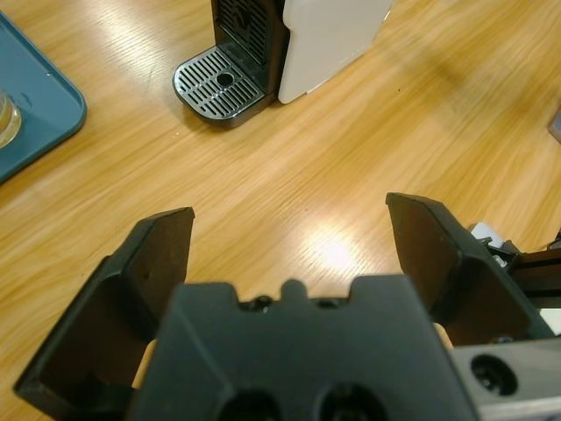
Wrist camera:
Question: Depth order question: does point x=85, y=332 come after point x=429, y=176 going away from the camera?
Answer: no

Question: Can you tell how far point x=90, y=181 is from the camera (cm)? Just the number.
Answer: 25.4

Question: Please report the distance between the lens and point x=77, y=45. Give it in cm. Just the number.
Answer: 28.9

Question: how far away is point x=450, y=224 from the camera in this shot
Give it in cm. Just the number.
Answer: 8.4

Question: Next, the distance between point x=429, y=176 and point x=450, y=224. Give it in cm. Just the number.
Answer: 29.7

Question: Give the depth of point x=323, y=234 relative to the camera. Give it in cm. Just the number.
Answer: 28.9

Question: How far is point x=248, y=130 from where the picture was taken (cm)? Just the number.
Answer: 30.5

